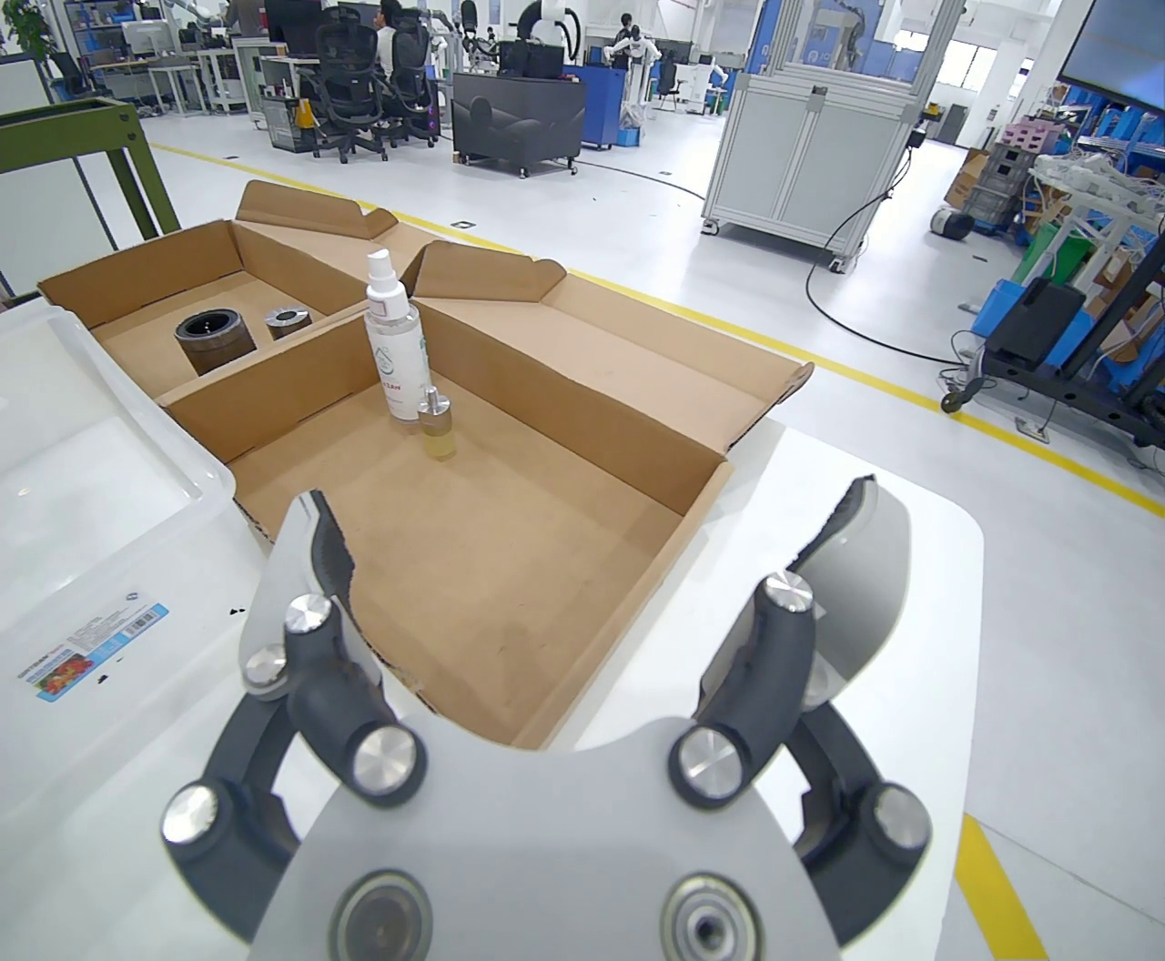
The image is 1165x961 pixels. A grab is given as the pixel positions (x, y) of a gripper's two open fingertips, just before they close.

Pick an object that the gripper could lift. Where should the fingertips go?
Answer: [[395, 438], [476, 412]]

